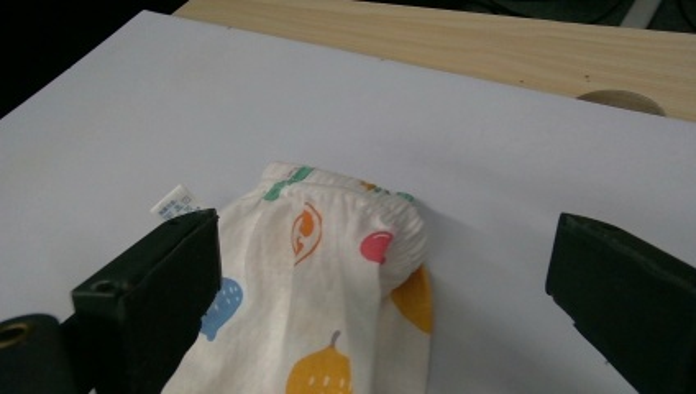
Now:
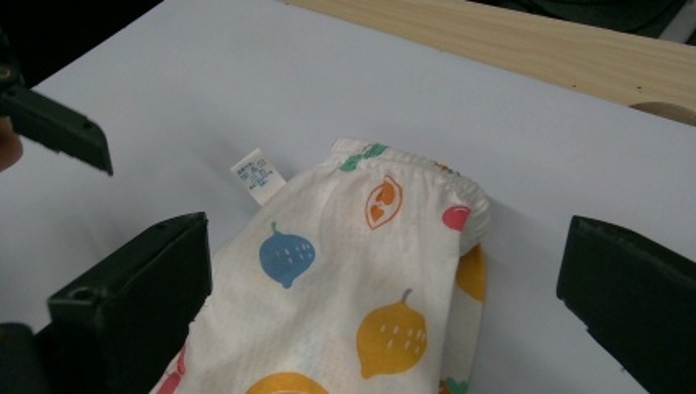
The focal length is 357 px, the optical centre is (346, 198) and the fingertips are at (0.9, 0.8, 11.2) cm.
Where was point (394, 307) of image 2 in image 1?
[323, 355]
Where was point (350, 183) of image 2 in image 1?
[272, 214]
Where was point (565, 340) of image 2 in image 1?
[522, 369]
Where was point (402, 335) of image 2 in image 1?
[333, 387]
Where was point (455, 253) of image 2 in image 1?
[375, 288]
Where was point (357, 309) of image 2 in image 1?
[286, 358]
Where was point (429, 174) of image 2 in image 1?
[350, 197]
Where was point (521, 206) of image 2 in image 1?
[468, 217]
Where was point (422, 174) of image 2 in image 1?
[343, 198]
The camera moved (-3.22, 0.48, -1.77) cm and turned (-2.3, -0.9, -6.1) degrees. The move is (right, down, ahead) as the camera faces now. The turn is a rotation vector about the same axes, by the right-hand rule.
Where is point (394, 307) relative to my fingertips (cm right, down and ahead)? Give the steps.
Same point in image 1: (323, 355)
Lens distortion: small
Corrected for the turn = (323, 355) rotated by (2.3, 0.9, 6.1) degrees = (313, 335)
Shift in x = 313 - 394 = -81 px
Pixels from centre = 313 - 346 = -33 px
Depth = (focal length × move right - pixels from centre × move ahead) / shift = (357 × (-3.22) - (-33) × (-1.77)) / (-81) = (-1149.54 - 58.41) / (-81) = -1207.95 / (-81) = 14.9 cm
Right of the camera = (x - centre x) × depth / focal length = (394 - 346) × 14.9 / 357 = 2.0 cm
Down from the camera = (y - centre y) × depth / focal length = (307 - 198) × 14.9 / 357 = 4.5 cm
From the fingertips = (right, down, depth) - fingertips = (2.0, 4.5, 14.9) - (0.9, 0.8, 11.2) = (1.1, 3.7, 3.7) cm
Would the fingertips close on that exact spot? no
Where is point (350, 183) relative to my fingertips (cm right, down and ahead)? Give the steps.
Same point in image 1: (272, 214)
Lens distortion: small
Corrected for the turn = (272, 214) rotated by (2.3, 0.9, 6.1) degrees = (277, 192)
Shift in x = 277 - 350 = -73 px
Pixels from centre = 277 - 346 = -69 px
Depth = (focal length × move right - pixels from centre × move ahead) / shift = (357 × (-3.22) - (-69) × (-1.77)) / (-73) = (-1149.54 - 122.13) / (-73) = -1271.67 / (-73) = 17.4 cm
Right of the camera = (x - centre x) × depth / focal length = (350 - 346) × 17.4 / 357 = 0.2 cm
Down from the camera = (y - centre y) × depth / focal length = (183 - 198) × 17.4 / 357 = -0.7 cm
From the fingertips = (right, down, depth) - fingertips = (0.2, -0.7, 17.4) - (0.9, 0.8, 11.2) = (-0.7, -1.5, 6.2) cm
Would the fingertips close on that exact spot? no
